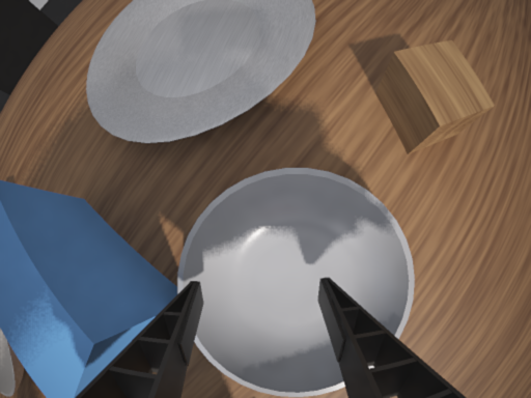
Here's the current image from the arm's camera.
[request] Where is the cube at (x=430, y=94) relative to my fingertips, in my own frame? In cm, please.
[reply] 8.0 to the right, 9.1 up, 1.1 forward
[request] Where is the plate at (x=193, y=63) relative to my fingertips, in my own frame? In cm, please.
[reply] 4.6 to the left, 11.7 up, 9.4 forward
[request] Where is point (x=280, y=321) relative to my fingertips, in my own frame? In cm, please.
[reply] 1.1 to the right, 3.1 down, 1.2 forward
